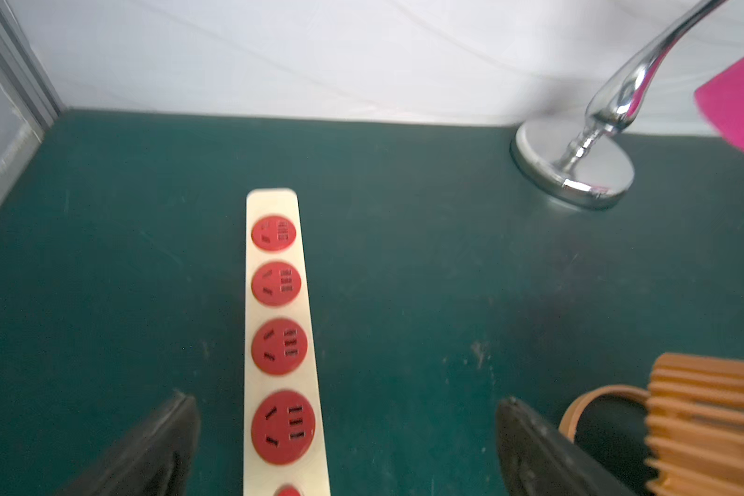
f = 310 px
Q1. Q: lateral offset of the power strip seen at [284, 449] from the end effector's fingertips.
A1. Estimate: 34mm left.

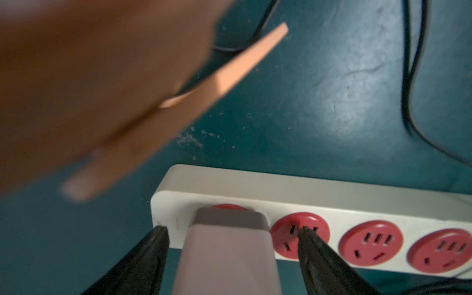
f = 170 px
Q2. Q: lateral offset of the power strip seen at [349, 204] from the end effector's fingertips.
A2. Estimate: 70mm right.

